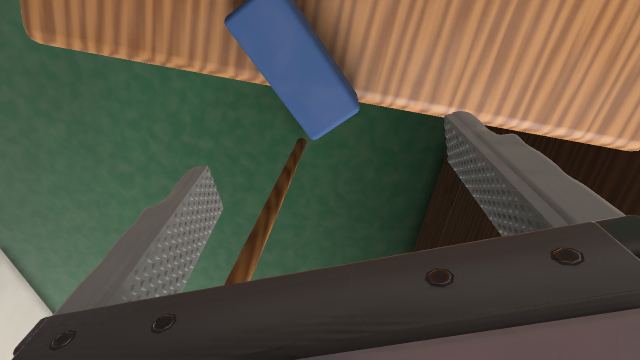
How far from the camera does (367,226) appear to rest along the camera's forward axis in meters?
1.379

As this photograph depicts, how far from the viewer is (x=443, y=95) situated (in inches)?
15.59

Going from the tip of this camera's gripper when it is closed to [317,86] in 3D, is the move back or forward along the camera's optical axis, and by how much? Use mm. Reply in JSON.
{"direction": "forward", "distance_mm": 156}

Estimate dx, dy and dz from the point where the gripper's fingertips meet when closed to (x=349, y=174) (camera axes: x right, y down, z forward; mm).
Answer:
(94, -10, 1109)

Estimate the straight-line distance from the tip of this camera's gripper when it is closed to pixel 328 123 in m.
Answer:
0.176

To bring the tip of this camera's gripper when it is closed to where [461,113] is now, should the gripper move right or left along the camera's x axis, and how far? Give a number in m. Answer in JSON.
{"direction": "right", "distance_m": 0.057}

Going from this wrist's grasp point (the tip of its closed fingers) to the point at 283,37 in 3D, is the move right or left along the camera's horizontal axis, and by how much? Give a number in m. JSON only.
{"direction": "left", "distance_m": 0.034}

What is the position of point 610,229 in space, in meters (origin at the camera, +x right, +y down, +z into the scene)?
(0.060, 0.010, 0.081)

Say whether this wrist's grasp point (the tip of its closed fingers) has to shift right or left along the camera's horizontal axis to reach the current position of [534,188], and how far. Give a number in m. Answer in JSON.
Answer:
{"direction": "right", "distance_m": 0.053}

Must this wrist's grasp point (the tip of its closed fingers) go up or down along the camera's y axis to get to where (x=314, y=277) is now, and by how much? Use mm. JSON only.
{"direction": "down", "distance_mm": 26}

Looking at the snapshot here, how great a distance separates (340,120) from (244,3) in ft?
0.409

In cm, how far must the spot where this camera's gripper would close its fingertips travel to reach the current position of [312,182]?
112.7

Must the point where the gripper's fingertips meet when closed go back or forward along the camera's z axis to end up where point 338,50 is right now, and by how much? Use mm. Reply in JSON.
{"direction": "forward", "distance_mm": 195}

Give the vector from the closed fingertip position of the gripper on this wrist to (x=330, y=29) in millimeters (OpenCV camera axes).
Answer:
(7, -135, 187)

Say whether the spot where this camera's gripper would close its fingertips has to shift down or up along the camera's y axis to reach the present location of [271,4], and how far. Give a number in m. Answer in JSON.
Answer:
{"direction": "up", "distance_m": 0.133}

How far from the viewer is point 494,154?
12.8 centimetres

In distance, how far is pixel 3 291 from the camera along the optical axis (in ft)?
4.710

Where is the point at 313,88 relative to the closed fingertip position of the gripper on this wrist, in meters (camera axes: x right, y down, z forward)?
(-0.009, -0.072, 0.157)

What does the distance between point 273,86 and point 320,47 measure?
0.052 meters

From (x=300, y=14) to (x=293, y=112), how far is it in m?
0.083
